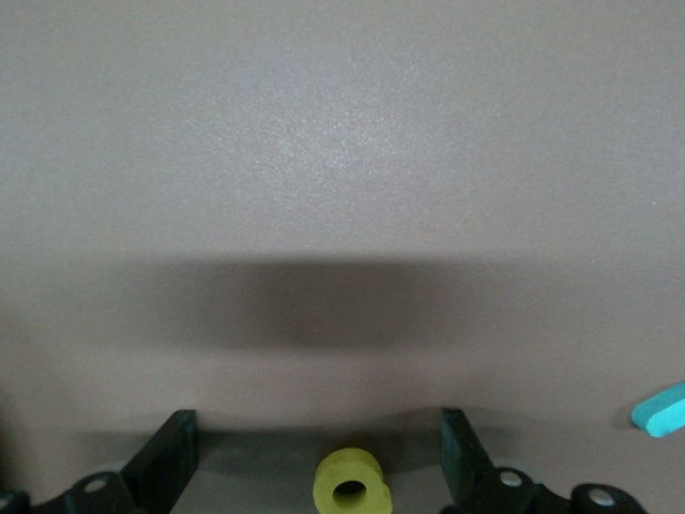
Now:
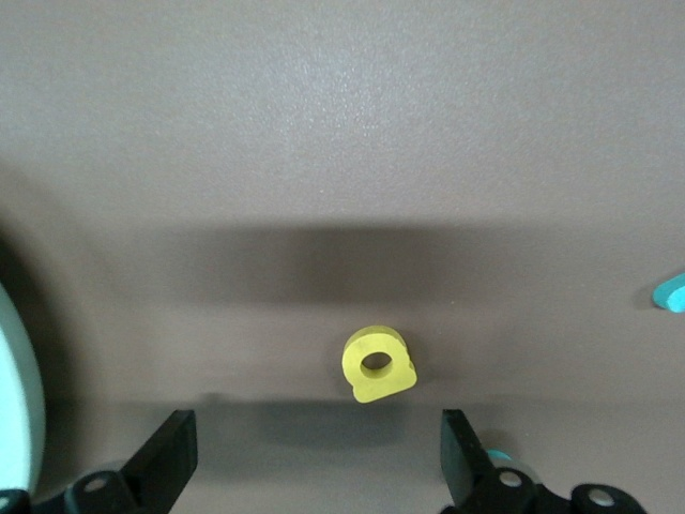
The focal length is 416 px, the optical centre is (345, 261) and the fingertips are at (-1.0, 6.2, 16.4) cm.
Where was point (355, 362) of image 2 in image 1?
[327, 492]
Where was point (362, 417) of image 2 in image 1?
out of view
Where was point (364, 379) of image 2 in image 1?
[336, 510]
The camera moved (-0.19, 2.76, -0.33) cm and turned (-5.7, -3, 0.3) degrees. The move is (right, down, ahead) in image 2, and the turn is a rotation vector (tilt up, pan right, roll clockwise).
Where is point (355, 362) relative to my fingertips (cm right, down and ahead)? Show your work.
In image 1: (327, 492)
Lens distortion: small
Without the rotation = (327, 492) rotated by (5.7, 3, -0.3) degrees = (350, 440)
Parallax in y = 440 - 362 = 78 px
Pixels from centre = 440 - 261 = 179 px
Depth = (focal length × move down - pixels from centre × move ahead) / parallax = (416 × 2.76 - 179 × (-0.33)) / 78 = (1148.16 - (-59.07)) / 78 = 1207.23 / 78 = 15.5 cm
Right of the camera = (x - centre x) × depth / focal length = (355 - 345) × 15.5 / 416 = 0.4 cm
Down from the camera = (y - centre y) × depth / focal length = (362 - 261) × 15.5 / 416 = 3.8 cm
From the fingertips = (right, down, depth) - fingertips = (0.4, 3.8, 15.5) - (-1.0, 6.2, 16.4) = (1.4, -2.4, -0.9) cm
Between the fingers? no
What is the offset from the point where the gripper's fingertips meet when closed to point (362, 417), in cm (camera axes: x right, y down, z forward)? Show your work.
In image 1: out of view, so can't triangulate
Depth ≈ 16.3 cm
Right of the camera = (x - centre x) × depth / focal length = (362 - 345) × 16.3 / 416 = 0.7 cm
Down from the camera = (y - centre y) × depth / focal length = (417 - 261) × 16.3 / 416 = 6.1 cm
From the fingertips = (right, down, depth) - fingertips = (0.7, 6.1, 16.3) - (-1.0, 6.2, 16.4) = (1.7, -0.1, -0.1) cm
Between the fingers? yes
